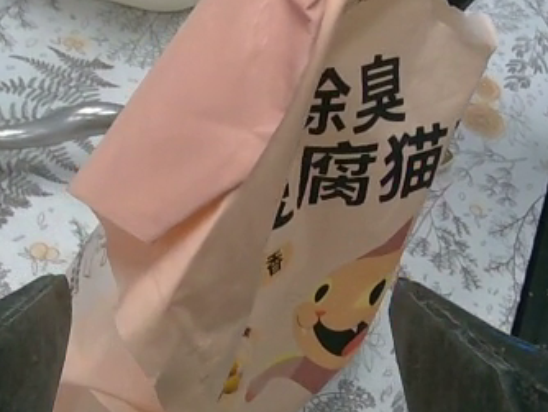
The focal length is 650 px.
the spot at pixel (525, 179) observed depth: 50 centimetres
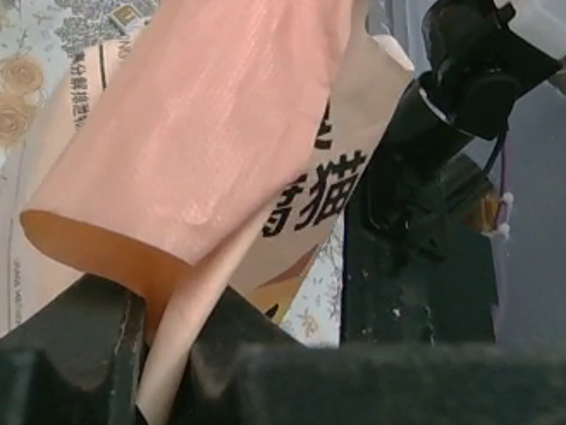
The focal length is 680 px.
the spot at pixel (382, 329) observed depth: 46 centimetres
